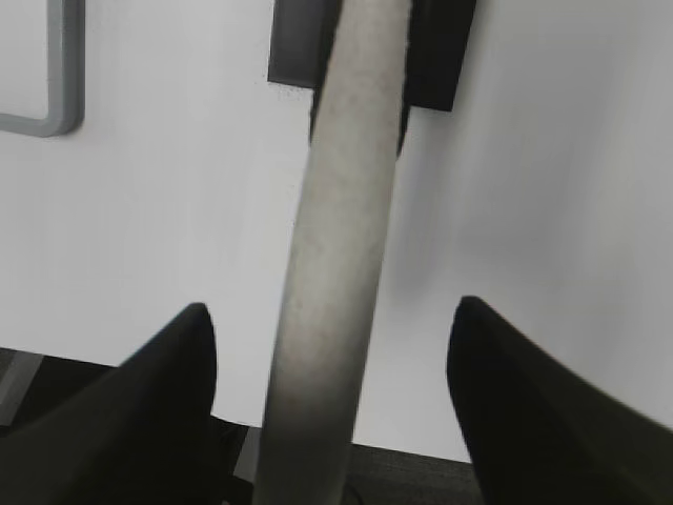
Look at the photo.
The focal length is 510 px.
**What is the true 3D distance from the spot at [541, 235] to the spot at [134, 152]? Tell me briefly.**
Somewhere around 18.8 centimeters.

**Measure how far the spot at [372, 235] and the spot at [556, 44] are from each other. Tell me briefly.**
Straight line: 16.2 centimeters.

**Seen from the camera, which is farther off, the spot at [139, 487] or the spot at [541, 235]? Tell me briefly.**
The spot at [541, 235] is the more distant one.

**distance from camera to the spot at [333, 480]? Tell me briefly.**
Close to 10.2 centimeters.

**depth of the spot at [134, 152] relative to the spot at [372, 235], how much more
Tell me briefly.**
Around 14.3 centimeters deeper.

